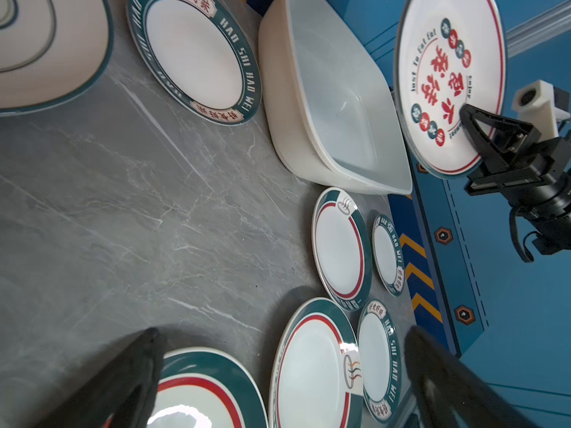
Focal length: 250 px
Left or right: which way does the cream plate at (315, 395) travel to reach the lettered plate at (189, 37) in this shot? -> Left
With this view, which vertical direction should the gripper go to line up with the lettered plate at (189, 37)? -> Up
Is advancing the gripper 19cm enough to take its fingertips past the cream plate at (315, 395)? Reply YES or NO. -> YES
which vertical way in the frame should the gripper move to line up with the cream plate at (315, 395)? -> Down
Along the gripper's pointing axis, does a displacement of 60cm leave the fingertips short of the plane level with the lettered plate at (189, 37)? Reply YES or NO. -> NO
